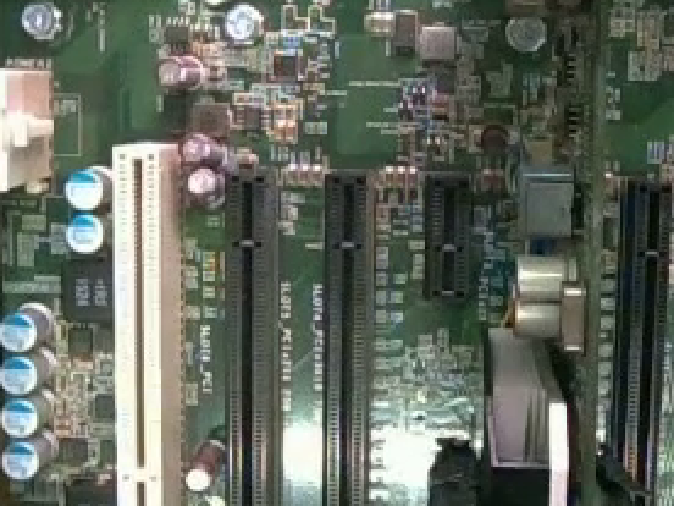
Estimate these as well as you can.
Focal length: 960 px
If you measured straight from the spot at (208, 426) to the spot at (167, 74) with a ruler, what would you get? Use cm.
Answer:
7.5cm
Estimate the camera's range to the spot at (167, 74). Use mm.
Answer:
202mm
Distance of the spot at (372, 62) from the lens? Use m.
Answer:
0.199m
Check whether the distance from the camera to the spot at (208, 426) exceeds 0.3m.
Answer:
No
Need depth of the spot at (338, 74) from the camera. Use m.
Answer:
0.200m
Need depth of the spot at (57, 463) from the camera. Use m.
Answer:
0.219m
